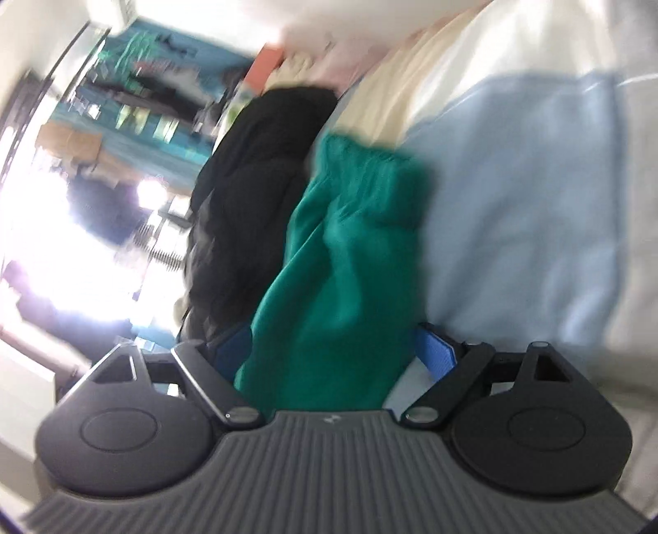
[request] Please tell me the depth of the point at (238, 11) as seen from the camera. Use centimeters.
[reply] Approximately 124.7 cm.
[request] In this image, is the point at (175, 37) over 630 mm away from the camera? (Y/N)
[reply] Y
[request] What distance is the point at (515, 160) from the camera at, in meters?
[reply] 0.126 m.
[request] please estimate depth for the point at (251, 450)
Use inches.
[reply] Around 1.8 in.
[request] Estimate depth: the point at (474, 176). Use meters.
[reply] Somewhere near 0.141 m.
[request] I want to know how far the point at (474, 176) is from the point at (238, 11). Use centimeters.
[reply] It's about 183.5 cm.
